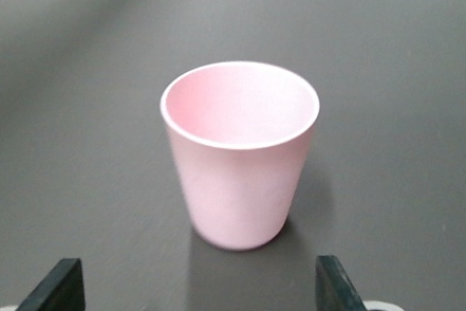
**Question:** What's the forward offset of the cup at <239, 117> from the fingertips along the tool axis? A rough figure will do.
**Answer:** 3 in

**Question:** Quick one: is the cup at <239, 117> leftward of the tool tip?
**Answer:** no

